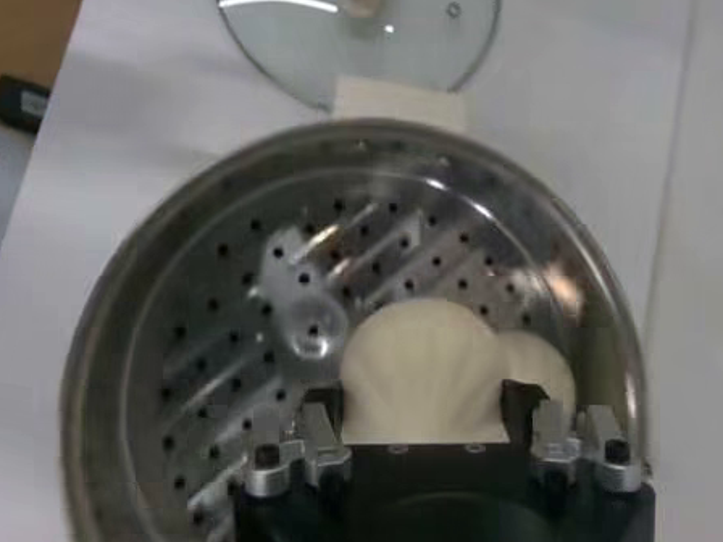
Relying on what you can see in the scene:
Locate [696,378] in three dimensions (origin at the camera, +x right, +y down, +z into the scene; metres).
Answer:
(0.347, 0.111, 0.523)

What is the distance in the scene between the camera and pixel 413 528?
12.8cm

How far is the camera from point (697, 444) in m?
0.515

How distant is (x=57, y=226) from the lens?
0.471 meters

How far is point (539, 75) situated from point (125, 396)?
19.01 inches

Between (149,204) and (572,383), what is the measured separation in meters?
0.381

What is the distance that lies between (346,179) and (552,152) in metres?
0.292

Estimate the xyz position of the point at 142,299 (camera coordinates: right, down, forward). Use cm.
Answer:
(-12.1, 1.6, 30.5)

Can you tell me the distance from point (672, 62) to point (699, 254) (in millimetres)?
217

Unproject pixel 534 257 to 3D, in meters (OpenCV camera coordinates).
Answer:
(0.111, -0.009, 0.332)

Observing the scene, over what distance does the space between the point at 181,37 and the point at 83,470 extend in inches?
15.78

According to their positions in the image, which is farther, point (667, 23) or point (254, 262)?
point (667, 23)

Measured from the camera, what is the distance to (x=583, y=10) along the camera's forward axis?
557mm

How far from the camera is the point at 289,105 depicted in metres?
0.508

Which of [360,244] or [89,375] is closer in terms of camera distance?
[89,375]

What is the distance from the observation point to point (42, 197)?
473 millimetres

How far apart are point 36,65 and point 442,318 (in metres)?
1.278

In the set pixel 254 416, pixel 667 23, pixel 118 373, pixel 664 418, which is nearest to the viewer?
pixel 118 373

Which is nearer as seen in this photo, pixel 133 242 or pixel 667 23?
pixel 133 242

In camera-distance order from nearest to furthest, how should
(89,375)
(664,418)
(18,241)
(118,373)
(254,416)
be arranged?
(89,375) → (118,373) → (254,416) → (18,241) → (664,418)

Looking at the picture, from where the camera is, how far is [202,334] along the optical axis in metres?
0.329

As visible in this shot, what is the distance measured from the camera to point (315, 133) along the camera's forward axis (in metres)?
0.278

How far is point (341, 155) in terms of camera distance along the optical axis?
0.308 metres
